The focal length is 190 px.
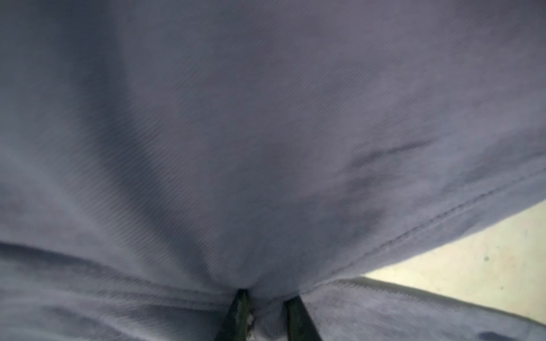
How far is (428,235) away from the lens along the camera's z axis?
0.317ft

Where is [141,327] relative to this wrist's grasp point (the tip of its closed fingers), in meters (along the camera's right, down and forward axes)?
(-0.061, 0.016, 0.000)

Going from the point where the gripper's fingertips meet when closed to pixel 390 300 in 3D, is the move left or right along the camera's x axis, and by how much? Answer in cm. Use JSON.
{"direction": "right", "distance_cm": 7.3}

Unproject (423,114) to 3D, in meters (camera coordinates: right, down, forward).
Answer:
(0.063, -0.026, 0.077)

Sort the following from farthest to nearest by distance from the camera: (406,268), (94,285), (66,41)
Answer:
1. (406,268)
2. (94,285)
3. (66,41)

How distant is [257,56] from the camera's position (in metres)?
0.074

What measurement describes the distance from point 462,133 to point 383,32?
5.0 cm

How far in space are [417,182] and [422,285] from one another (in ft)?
0.222

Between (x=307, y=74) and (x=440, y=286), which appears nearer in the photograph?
(x=307, y=74)

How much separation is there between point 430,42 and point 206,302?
0.144m

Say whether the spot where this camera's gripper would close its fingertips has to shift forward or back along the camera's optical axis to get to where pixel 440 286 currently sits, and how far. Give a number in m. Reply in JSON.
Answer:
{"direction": "forward", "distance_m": 0.019}

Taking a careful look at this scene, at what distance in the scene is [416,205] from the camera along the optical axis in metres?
0.088

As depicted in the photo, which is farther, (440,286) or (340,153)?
(440,286)

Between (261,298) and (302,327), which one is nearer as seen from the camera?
(302,327)

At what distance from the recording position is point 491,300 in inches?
4.63

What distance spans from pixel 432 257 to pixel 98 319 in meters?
0.178

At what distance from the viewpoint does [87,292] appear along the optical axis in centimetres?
8.7

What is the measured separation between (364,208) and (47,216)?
0.135 m

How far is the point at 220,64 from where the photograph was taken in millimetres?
75

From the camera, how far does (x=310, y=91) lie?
76 millimetres

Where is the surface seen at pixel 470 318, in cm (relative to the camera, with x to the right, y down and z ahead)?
(12.7, 7.8, 11.9)

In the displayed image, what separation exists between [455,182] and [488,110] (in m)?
0.029

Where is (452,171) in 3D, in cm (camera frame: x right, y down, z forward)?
(8.1, -0.5, 8.3)

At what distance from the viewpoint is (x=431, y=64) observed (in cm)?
7.5

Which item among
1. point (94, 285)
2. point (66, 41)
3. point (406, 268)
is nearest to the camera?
point (66, 41)

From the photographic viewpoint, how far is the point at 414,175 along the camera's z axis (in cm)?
8.1

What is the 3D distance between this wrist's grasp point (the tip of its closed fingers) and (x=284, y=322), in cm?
1.8
